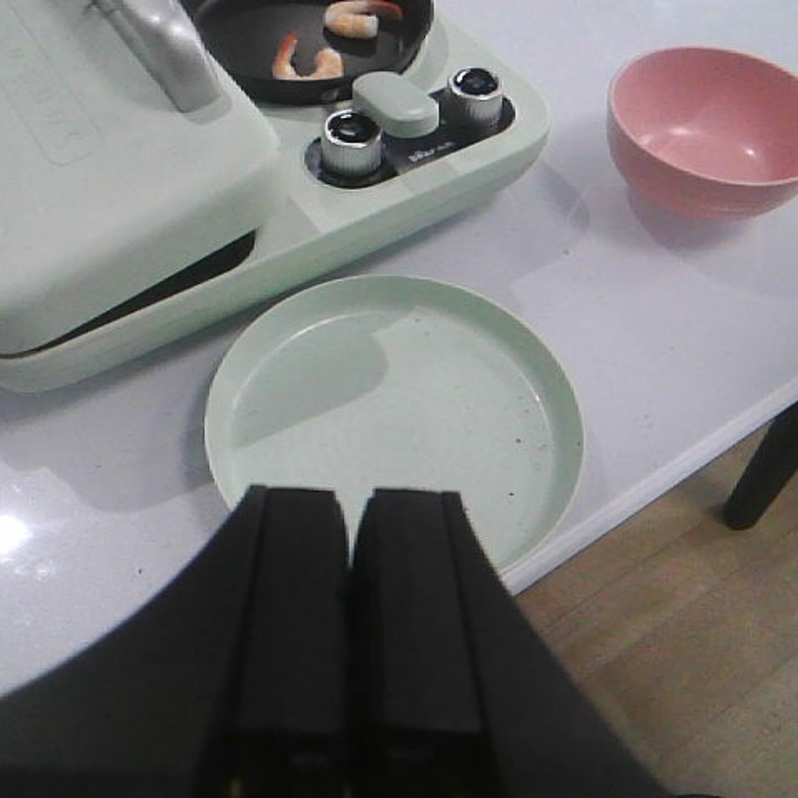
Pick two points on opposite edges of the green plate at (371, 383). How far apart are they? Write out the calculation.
Real span ≈ 18.5 cm
Opposite edges: (220, 367), (580, 451)
Apparent span = √((580 - 220)² + (451 - 367)²) = 370 px
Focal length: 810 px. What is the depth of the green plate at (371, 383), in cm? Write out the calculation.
Distance = focal length · real span / apparent span = 810 · 18.5 / 370 = 40.5 cm
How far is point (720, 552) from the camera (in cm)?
124.7
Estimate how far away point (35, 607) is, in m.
0.36
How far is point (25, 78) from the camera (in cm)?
40.3
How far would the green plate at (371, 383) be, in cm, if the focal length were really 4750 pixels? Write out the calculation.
Distance = focal length · real span / apparent span = 4750 · 18.5 / 370 = 237.5 cm
